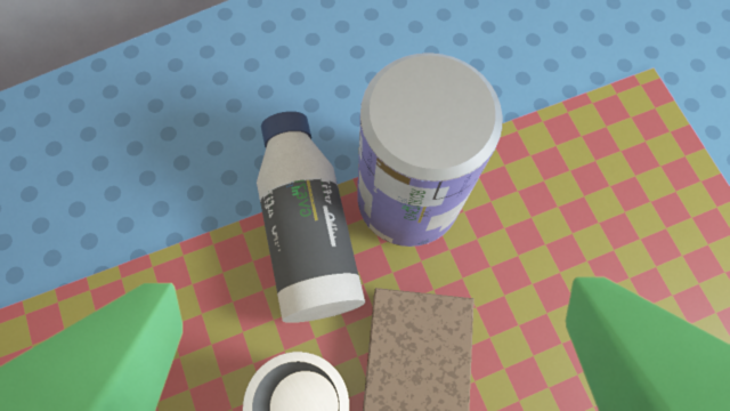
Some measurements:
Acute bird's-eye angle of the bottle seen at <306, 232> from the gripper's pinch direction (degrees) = 77 deg
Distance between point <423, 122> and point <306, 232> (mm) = 99mm
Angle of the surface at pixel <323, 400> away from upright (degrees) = 90 deg
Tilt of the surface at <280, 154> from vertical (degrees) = 60 deg
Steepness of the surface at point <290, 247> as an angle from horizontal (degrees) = 27 deg
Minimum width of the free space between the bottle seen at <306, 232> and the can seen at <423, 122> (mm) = 11mm
